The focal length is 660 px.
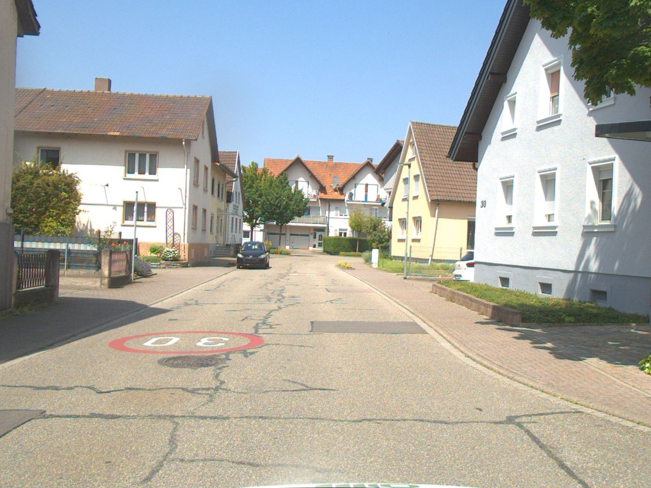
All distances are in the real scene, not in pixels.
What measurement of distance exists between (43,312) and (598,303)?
39.1 feet

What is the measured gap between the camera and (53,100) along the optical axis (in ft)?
121

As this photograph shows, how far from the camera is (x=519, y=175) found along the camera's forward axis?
18614 millimetres

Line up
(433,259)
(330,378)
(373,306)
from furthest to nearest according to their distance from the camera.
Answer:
(433,259)
(373,306)
(330,378)

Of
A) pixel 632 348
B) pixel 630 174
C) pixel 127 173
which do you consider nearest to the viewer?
pixel 632 348

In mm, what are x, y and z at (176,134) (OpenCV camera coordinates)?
(-7583, -5287, 33418)

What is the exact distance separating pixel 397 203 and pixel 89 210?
22979 mm

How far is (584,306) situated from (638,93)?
5869 mm

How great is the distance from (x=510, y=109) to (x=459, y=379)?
13729 mm

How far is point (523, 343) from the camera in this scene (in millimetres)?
10108

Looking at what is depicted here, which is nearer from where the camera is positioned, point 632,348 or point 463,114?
point 632,348

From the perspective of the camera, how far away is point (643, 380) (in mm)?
7553

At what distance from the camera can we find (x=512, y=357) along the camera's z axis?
29.3ft

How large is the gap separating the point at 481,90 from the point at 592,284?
23.9 feet

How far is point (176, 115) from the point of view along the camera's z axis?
116 feet

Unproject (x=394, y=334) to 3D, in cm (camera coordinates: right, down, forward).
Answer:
(117, 148, 1124)

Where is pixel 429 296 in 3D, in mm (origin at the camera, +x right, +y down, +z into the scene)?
(3006, 1441, 19024)

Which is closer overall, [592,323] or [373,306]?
[592,323]

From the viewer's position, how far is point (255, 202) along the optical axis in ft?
217

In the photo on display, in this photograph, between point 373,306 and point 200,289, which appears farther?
point 200,289

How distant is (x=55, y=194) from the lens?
31130 mm

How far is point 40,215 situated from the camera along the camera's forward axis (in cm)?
3099

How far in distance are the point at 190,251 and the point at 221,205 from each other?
62.4 ft
